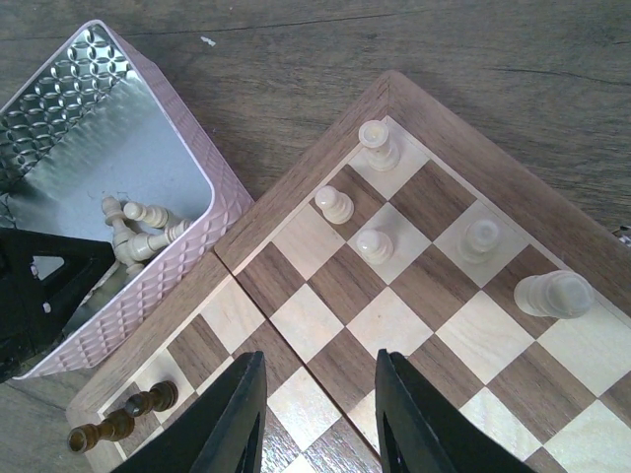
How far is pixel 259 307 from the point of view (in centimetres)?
20.8

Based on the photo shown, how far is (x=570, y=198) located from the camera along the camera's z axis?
19.3cm

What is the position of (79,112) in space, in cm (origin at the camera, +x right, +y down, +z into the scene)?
(-18.4, -9.7, 29.9)

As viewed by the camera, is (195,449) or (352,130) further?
(352,130)

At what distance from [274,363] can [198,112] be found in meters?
0.18

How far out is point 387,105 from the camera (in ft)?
0.67

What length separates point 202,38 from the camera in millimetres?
285

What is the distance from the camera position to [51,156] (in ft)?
1.01

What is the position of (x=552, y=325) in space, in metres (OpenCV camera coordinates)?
(0.104, 0.039, 0.166)

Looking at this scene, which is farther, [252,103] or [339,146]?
[252,103]

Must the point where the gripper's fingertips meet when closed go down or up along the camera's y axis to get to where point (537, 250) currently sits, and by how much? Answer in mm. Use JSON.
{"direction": "up", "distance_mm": 28}

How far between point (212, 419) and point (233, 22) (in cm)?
29.0

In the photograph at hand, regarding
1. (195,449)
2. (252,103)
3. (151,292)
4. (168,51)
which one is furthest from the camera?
(168,51)

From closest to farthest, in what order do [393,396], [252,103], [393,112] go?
[393,396]
[393,112]
[252,103]

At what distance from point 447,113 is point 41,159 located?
31.2 cm

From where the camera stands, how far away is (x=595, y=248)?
6.51 inches

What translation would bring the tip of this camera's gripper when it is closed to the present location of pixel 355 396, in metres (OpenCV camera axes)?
(0.019, 0.043, 0.090)

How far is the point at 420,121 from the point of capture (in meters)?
0.20

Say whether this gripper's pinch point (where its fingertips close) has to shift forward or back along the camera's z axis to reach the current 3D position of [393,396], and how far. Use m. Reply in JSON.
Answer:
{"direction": "back", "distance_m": 0.019}

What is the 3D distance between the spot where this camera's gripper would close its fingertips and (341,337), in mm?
99

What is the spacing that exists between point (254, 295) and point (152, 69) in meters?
0.17

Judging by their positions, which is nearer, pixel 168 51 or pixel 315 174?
pixel 315 174

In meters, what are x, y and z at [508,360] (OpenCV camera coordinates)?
(0.086, 0.055, 0.169)

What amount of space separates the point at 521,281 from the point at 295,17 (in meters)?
0.22

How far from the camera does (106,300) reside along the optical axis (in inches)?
10.35

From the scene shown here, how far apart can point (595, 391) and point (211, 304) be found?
0.19 meters

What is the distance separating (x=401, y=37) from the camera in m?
0.24
